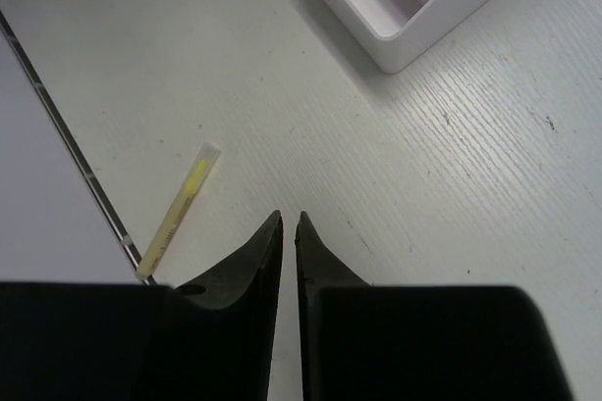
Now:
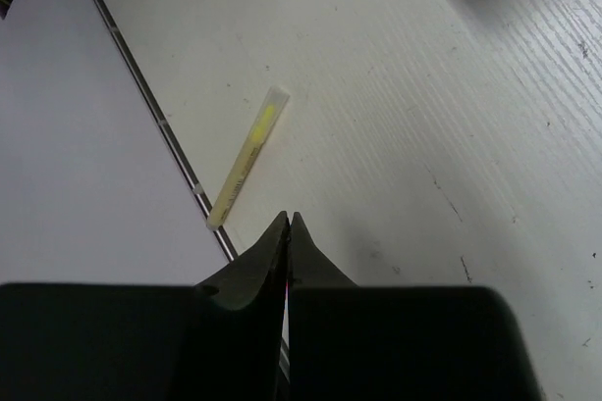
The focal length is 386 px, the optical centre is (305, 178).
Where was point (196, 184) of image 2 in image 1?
[125, 236]
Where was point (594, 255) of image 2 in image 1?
[468, 271]
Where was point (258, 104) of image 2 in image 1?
[191, 158]
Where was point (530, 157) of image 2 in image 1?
[418, 198]
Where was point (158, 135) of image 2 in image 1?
[84, 188]
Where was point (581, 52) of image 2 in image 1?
[445, 120]
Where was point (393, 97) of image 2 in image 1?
[311, 152]
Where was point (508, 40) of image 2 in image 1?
[396, 110]
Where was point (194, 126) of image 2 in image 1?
[125, 179]
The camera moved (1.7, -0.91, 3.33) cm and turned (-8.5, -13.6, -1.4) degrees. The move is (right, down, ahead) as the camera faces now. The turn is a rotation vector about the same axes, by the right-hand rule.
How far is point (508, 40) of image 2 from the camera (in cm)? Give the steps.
Same point in image 1: (396, 110)
Lens distortion: small
Corrected for the turn = (396, 110) rotated by (8.5, 13.6, 1.4) degrees = (510, 43)
Parallax in y = 43 − 40 = 3 px, too small to triangulate
Depth ≈ 19.3 cm
